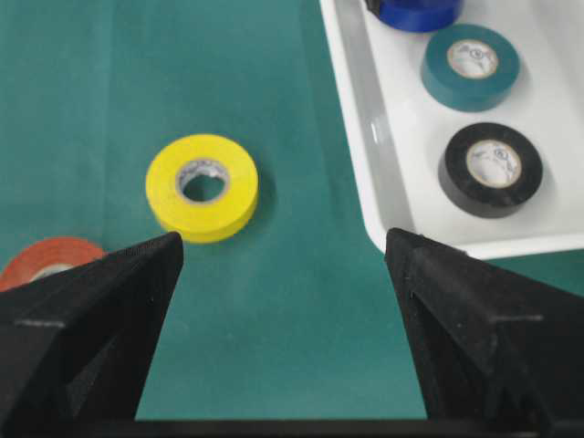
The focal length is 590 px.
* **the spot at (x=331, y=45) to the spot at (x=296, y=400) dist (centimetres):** 24.1
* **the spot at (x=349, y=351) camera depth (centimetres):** 35.9
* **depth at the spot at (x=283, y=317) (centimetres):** 36.7
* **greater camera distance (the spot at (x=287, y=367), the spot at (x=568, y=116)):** spot at (x=568, y=116)
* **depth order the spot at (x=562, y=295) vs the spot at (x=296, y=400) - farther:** spot at (x=296, y=400)
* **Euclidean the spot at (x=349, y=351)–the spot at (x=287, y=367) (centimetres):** 3.8
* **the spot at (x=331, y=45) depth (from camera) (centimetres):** 41.6
